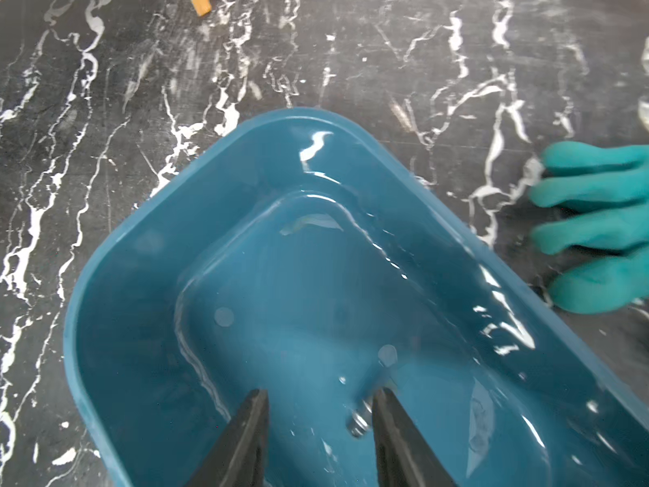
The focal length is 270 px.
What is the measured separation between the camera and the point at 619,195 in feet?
0.531

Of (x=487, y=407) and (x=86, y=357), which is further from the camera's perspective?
(x=487, y=407)

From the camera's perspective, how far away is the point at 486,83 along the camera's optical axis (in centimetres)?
20.6

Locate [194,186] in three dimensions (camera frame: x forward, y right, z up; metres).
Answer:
(0.141, -0.068, 0.028)

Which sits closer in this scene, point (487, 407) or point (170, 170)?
point (487, 407)

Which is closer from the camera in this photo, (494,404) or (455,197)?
(494,404)

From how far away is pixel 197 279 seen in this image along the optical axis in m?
0.182

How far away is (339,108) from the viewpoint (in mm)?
210

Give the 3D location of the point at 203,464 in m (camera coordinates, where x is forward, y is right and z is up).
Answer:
(0.061, -0.028, -0.047)

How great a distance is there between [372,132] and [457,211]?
81 millimetres

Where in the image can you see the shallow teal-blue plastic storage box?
(134,294)

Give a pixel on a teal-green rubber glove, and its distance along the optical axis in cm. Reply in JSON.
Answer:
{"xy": [625, 228], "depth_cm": 15.6}

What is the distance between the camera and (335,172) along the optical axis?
0.173 metres

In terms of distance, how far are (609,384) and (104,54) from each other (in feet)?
1.281

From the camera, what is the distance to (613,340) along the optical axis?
0.534ft

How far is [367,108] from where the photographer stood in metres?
0.208

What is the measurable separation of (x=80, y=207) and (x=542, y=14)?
15.11 inches

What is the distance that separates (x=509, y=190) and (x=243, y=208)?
0.180 meters

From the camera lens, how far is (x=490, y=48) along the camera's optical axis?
21.3 centimetres
